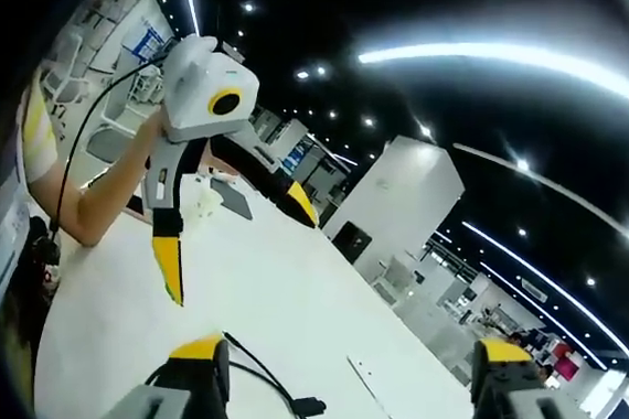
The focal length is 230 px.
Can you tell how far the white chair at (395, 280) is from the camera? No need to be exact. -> Approx. 108 in.
